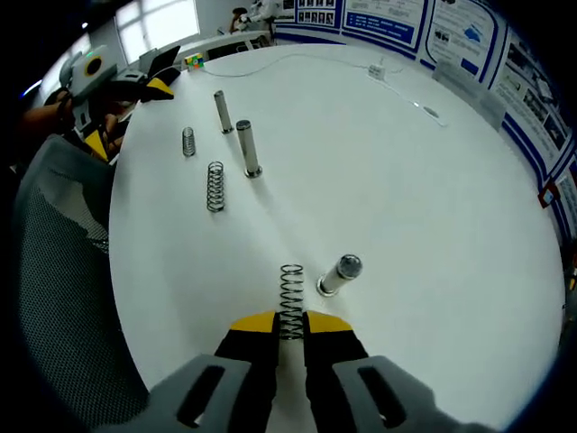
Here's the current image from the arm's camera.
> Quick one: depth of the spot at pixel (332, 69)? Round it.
35 cm
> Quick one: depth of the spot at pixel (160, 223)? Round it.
15 cm
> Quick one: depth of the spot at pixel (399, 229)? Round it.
15 cm
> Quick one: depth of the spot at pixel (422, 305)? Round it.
12 cm
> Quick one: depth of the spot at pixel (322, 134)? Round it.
21 cm
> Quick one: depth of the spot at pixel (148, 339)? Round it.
10 cm
